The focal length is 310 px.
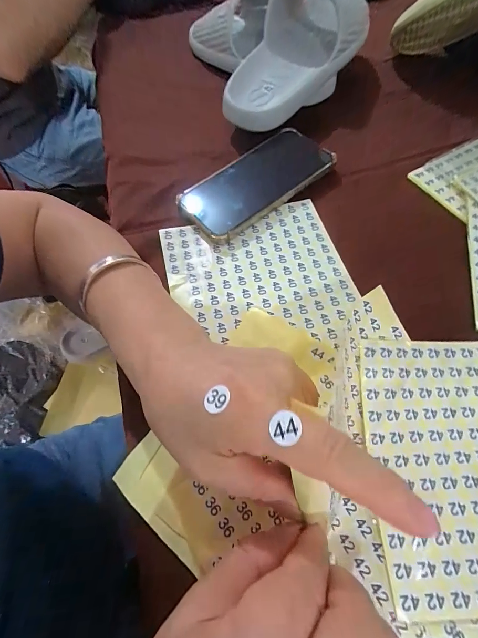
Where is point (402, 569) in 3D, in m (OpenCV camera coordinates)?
(0.093, 0.142, 0.175)

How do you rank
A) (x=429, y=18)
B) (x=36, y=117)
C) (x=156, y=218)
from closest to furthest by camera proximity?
(x=156, y=218), (x=429, y=18), (x=36, y=117)

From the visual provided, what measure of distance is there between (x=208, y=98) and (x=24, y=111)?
47.2 centimetres

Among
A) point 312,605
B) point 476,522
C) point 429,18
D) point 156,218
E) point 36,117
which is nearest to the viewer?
point 312,605

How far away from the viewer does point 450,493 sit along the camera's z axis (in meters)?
0.192

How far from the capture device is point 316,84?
0.370m

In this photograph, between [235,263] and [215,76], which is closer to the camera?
[235,263]

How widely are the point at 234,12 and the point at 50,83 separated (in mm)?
480

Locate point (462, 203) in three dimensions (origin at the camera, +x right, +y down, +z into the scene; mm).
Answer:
(223, -115, 307)

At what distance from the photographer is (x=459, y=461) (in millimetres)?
200

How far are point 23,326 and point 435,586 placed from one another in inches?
32.89

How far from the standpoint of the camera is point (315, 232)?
296 millimetres

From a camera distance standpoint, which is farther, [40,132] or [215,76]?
[40,132]

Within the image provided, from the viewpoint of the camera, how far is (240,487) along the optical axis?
15.0 cm

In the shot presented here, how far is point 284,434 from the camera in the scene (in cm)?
11.7

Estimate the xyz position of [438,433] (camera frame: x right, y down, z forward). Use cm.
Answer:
(13.4, 7.7, 20.6)

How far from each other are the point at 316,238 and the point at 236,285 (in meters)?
0.092

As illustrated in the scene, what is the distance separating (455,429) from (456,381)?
34 mm

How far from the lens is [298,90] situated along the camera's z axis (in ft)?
1.130

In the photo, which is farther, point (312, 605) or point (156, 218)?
point (156, 218)

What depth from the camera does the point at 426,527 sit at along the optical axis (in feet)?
0.344

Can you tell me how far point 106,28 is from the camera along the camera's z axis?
53.6cm

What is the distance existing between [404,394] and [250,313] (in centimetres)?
12.5
